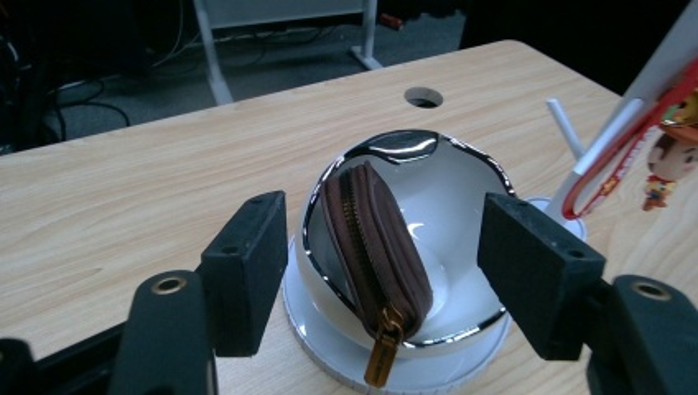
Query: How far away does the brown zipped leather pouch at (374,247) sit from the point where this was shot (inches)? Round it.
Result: 6
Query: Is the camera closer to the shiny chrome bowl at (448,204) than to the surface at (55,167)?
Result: yes
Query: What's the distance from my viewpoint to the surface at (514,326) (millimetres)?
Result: 254
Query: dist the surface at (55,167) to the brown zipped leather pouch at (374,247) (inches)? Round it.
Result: 14
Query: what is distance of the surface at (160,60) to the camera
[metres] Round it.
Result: 1.76
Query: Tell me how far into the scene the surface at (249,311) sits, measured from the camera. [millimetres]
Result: 72
